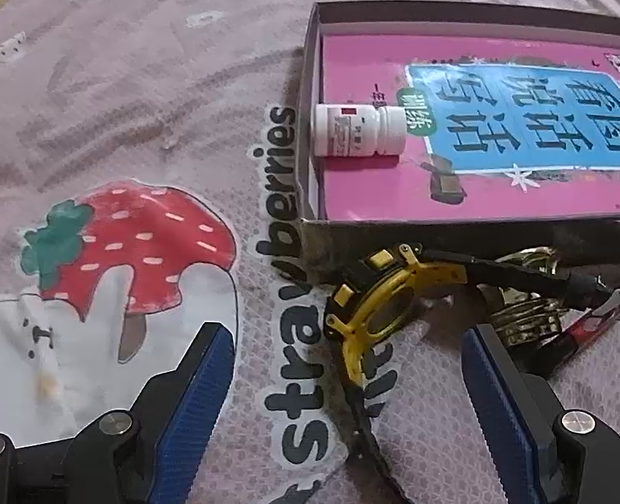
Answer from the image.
The z-distance from the camera to the point at (337, 436) is 15.7 centimeters.
The picture puts the point at (134, 413) at a depth of 8.2 centimeters.
Seen from the camera, the point at (154, 263) lies at a depth of 20.1 centimeters.
The picture puts the point at (125, 60) at a depth of 31.6 centimeters.
From the lens, the point at (125, 442) is about 7.2 centimeters away.
